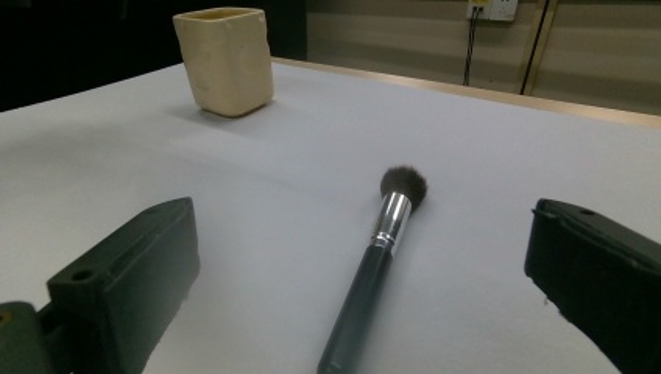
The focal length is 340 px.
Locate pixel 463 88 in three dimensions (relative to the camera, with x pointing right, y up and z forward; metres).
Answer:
(0.203, 0.150, 0.513)

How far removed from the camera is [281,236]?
9.18 inches

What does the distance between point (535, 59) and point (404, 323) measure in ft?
4.710

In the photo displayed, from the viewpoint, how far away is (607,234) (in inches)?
2.57

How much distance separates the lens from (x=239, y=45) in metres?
0.367

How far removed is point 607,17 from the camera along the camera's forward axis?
3.648ft

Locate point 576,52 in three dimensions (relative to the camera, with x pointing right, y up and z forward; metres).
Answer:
(0.878, 0.479, 1.199)

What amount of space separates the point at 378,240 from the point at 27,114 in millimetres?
517

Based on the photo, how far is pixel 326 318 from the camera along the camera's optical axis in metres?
0.179

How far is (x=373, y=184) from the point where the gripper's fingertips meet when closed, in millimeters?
167

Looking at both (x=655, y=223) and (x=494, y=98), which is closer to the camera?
(x=655, y=223)

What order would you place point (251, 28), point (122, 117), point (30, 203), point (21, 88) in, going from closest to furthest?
1. point (30, 203)
2. point (251, 28)
3. point (122, 117)
4. point (21, 88)

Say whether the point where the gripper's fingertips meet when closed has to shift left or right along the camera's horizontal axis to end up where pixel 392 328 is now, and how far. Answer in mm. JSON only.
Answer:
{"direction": "right", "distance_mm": 23}

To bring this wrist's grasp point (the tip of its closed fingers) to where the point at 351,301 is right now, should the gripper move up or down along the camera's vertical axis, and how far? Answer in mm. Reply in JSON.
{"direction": "down", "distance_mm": 52}

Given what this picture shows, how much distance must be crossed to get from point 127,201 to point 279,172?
4.95 inches

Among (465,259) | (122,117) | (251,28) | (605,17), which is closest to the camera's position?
(465,259)

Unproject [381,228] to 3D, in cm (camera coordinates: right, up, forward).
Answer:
(3.2, -2.6, 21.2)

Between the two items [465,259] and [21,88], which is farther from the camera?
[21,88]

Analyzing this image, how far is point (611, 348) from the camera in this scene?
65 mm

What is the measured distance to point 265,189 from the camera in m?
0.279

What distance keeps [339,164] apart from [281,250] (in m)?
0.111

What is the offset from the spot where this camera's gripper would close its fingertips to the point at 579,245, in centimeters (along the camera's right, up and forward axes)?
(4.2, -0.5, -4.4)

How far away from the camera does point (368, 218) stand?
243 millimetres

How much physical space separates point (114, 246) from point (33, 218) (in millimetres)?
274

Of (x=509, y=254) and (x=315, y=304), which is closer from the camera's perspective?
(x=315, y=304)

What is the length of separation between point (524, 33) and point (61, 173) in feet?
4.774

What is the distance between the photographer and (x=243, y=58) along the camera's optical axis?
0.376 meters
